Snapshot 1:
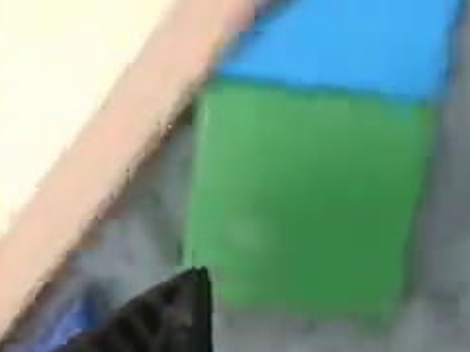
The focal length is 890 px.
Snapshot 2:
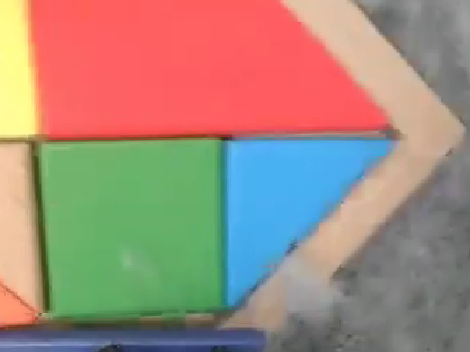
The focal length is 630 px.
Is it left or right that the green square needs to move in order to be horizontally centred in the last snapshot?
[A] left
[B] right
B
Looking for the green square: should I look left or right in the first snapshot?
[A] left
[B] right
B
